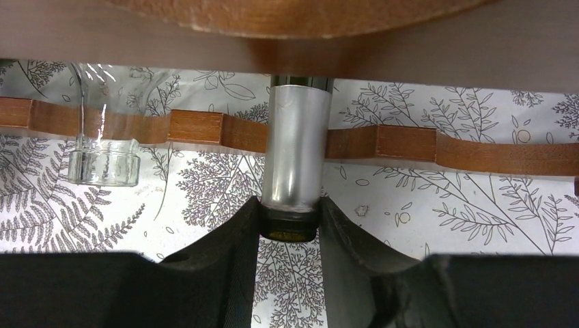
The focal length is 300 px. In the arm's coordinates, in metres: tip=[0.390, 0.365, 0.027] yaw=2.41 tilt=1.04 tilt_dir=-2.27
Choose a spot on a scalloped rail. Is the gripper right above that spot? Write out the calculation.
Scalloped rail: pixel (407, 147)
Spot straight below the gripper: (290, 203)
Gap right in the picture ≈ 0.053 m
Gap up in the picture ≈ 0.023 m
Picture right, in the arm's axes = (cos(yaw), sin(yaw)) = (cos(2.41), sin(2.41)) = (-0.744, 0.668)
Picture up, in the arm's axes = (-sin(yaw), cos(yaw)) = (-0.668, -0.744)
Move = gap right × picture right + gap up × picture up = 0.053 × (-0.744, 0.668) + 0.023 × (-0.668, -0.744) = (-0.055, 0.018) m
Target = tip + move = (0.390, 0.365) + (-0.055, 0.018) = (0.335, 0.383) m
Length of the move = √((-0.055)² + 0.018²) = 0.058 m
Lined up (within 0.02 m)? 0.058 ≥ 0.02, so no
